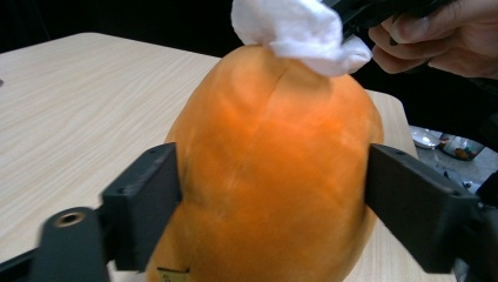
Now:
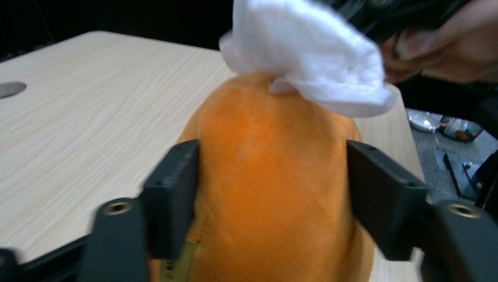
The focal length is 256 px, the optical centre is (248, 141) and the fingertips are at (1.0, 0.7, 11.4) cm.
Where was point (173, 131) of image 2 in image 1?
[155, 135]
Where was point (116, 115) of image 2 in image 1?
[96, 117]
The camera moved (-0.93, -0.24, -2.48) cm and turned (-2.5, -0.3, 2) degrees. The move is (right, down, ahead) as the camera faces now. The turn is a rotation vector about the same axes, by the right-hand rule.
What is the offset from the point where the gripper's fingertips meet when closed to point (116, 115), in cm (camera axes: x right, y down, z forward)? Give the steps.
In image 1: (96, 117)
Lens distortion: small
Without the rotation = (96, 117) rotated by (2.5, 0.3, -2) degrees = (96, 111)
Parallax in x = 96 - 116 = -20 px
Pixels from centre = 96 - 248 = -152 px
Depth = (focal length * move right - pixels from centre * move ahead) / parallax = (256 * (-0.93) - (-152) * (-2.48)) / (-20) = (-238.08 - 376.96) / (-20) = -615.04 / (-20) = 30.8 cm
Right of the camera = (x - centre x) * depth / focal length = (116 - 248) * 30.8 / 256 = -15.9 cm
Down from the camera = (y - centre y) * depth / focal length = (115 - 141) * 30.8 / 256 = -3.1 cm
From the fingertips = (right, down, depth) - fingertips = (-15.9, -3.1, 30.8) - (1.0, 0.7, 11.4) = (-16.9, -3.8, 19.4) cm
Between the fingers? no
